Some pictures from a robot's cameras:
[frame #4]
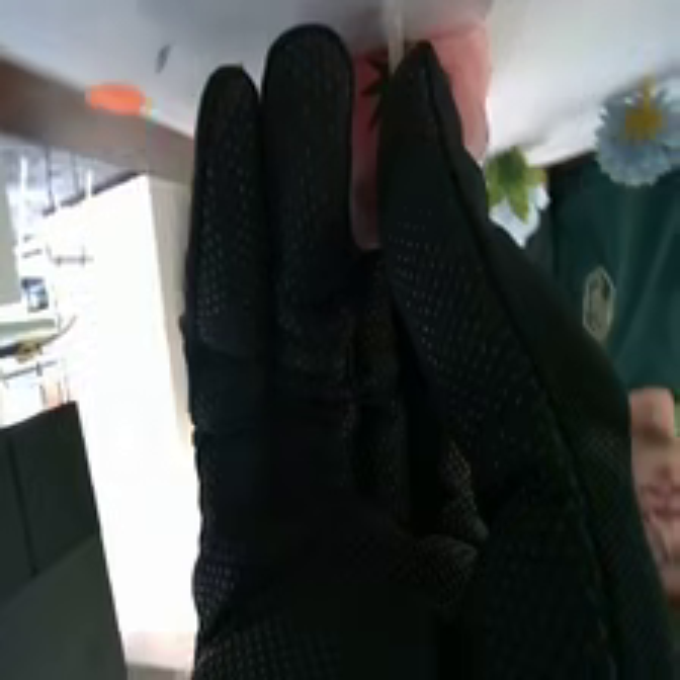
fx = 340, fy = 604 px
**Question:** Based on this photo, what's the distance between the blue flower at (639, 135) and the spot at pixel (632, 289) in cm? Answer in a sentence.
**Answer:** The distance separating the blue flower at (639, 135) and the spot at pixel (632, 289) is roughly 64.8cm.

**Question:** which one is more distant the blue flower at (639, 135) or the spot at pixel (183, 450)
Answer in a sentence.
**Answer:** Between the blue flower at (639, 135) and the spot at pixel (183, 450), the greater distance from the camera belongs to the spot at pixel (183, 450).

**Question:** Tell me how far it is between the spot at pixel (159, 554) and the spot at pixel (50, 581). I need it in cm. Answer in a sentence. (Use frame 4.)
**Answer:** The estimated distance from the spot at pixel (50, 581) to the spot at pixel (159, 554) is 235.5cm.

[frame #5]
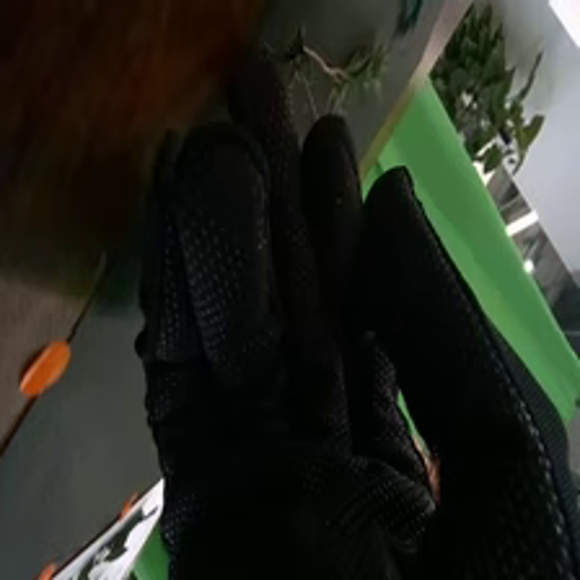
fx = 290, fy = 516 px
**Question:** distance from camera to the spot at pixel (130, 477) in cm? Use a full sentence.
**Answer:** The distance between the camera and the spot at pixel (130, 477) comes out to 22.6cm.

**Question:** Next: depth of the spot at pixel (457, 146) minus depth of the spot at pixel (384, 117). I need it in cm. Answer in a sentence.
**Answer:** Depth-wise, the spot at pixel (457, 146) exceeds the spot at pixel (384, 117) by 87.1cm.

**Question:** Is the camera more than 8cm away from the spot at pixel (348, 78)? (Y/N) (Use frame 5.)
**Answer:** Y

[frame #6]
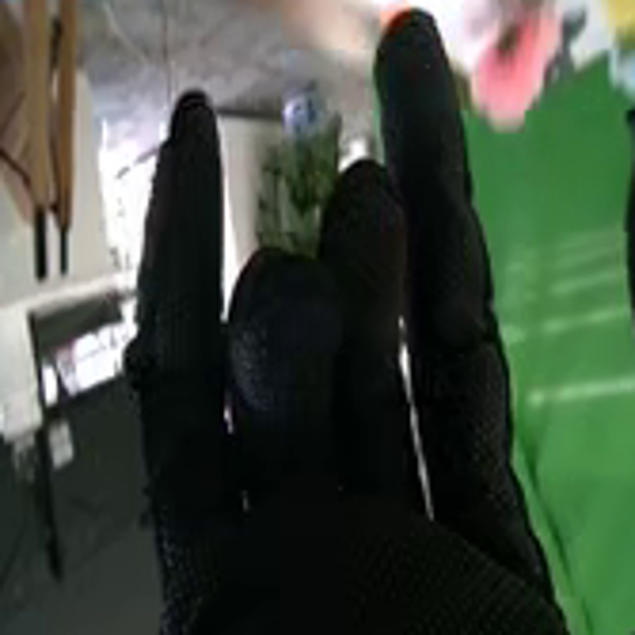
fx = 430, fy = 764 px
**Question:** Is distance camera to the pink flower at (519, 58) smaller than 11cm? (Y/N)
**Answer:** N

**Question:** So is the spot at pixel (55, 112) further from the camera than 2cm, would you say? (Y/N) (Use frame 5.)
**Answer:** Y

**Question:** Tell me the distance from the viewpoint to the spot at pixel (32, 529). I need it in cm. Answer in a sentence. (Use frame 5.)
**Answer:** In camera coordinates, the spot at pixel (32, 529) has a depth of 14.0cm.

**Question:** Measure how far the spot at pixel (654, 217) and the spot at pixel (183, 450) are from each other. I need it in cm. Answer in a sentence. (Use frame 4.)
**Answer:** Taking depth into account, the spot at pixel (654, 217) and the spot at pixel (183, 450) are 263.4cm apart.

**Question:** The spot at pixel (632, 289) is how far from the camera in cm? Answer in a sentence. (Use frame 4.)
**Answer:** From where the picture was taken, the spot at pixel (632, 289) is about 67.2cm away.

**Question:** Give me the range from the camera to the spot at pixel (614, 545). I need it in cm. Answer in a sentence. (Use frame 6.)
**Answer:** Looking through the camera, the spot at pixel (614, 545) is about 127.2cm away.

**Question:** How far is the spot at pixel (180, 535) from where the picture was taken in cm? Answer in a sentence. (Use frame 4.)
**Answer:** The camera sees the spot at pixel (180, 535) at a depth of 257.2cm.

